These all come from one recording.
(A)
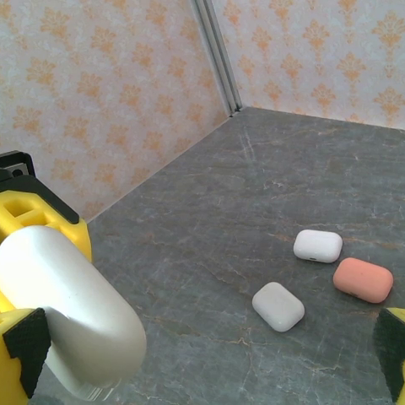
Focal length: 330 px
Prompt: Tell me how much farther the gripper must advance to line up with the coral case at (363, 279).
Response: 8.8 inches

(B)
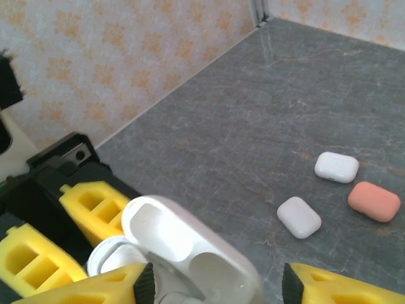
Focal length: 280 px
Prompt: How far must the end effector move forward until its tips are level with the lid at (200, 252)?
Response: 0.3 inches

